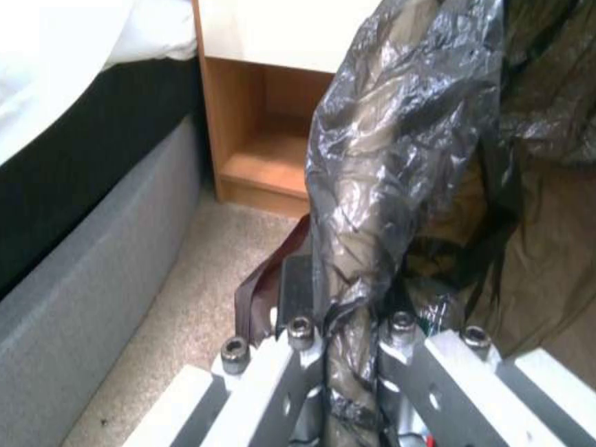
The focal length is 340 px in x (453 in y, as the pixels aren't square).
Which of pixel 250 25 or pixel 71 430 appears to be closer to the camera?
pixel 71 430

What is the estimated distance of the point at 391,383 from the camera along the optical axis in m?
0.101

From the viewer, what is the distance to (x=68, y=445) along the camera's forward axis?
1.475 ft

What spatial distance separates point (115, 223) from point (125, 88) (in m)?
0.153

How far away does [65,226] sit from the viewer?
0.414 meters

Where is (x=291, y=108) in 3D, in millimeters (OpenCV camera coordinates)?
(-20, -260, 1020)

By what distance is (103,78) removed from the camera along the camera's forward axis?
0.461m

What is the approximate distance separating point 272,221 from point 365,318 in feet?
2.240

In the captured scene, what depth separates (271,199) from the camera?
0.819 m

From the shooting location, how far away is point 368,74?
4.40 inches

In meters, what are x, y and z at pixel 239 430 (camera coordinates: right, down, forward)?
(-0.013, 0.034, 0.072)

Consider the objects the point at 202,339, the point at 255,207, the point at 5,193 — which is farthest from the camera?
the point at 255,207

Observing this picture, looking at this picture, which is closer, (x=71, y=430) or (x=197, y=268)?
(x=71, y=430)

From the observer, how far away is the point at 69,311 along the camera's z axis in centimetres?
41.7

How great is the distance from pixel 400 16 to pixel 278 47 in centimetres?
56.8

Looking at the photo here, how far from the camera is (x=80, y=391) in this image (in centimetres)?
45.4

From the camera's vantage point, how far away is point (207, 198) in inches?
32.88

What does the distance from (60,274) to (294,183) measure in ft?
1.645

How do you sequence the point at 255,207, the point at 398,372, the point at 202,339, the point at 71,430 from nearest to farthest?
the point at 398,372 < the point at 71,430 < the point at 202,339 < the point at 255,207

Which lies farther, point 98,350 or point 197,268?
point 197,268

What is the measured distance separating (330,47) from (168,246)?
397 mm

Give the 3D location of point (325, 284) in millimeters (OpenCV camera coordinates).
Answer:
(9, 15, 108)

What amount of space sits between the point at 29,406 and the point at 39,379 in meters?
0.023
